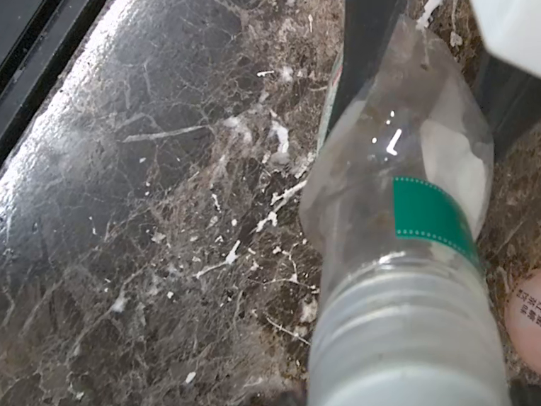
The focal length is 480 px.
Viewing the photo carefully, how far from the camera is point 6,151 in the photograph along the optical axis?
317 millimetres

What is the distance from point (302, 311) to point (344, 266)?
0.225 metres

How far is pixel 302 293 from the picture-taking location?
328 mm

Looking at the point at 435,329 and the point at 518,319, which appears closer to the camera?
the point at 435,329

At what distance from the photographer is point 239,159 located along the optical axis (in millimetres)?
315

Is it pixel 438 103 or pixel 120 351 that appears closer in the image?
pixel 438 103

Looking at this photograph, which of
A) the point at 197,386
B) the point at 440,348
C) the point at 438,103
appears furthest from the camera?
the point at 197,386

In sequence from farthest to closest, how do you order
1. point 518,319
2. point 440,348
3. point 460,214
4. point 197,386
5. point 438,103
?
1. point 197,386
2. point 518,319
3. point 438,103
4. point 460,214
5. point 440,348

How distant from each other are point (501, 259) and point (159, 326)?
0.233 meters

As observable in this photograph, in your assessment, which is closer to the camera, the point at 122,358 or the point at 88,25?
the point at 88,25

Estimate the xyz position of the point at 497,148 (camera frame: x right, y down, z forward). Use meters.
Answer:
(0.080, -0.017, 0.154)

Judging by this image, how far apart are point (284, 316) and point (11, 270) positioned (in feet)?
0.499

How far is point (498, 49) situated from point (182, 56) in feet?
0.862

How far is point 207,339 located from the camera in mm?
331

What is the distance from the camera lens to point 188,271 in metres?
0.325

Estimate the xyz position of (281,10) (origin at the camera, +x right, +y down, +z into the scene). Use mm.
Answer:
(8, -114, 303)

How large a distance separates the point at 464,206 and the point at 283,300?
20.9cm

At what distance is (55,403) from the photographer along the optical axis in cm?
33.4

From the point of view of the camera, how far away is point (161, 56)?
1.006ft

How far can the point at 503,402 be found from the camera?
0.271 feet

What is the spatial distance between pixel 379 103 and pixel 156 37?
0.661ft

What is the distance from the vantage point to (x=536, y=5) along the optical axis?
58 millimetres

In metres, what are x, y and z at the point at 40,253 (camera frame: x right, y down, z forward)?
(-0.121, 0.023, 0.322)
